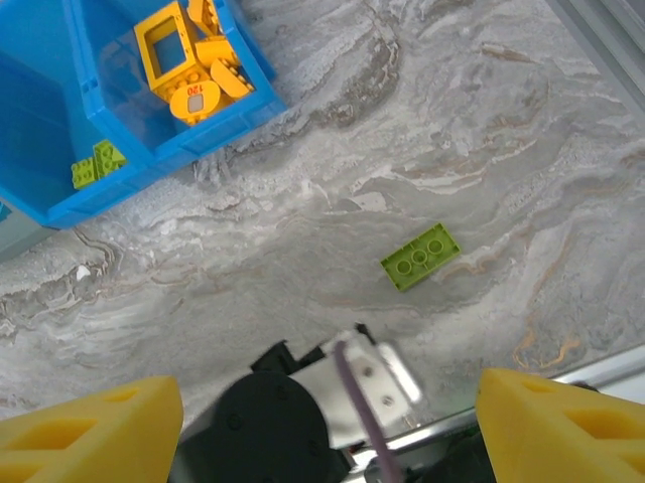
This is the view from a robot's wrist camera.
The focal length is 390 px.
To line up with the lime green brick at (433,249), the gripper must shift right.
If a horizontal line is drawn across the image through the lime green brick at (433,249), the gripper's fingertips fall below it.
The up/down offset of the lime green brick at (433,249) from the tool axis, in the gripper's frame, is 0.08 metres down.
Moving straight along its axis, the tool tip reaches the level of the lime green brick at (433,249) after 0.23 metres.
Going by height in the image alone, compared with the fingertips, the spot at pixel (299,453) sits lower.
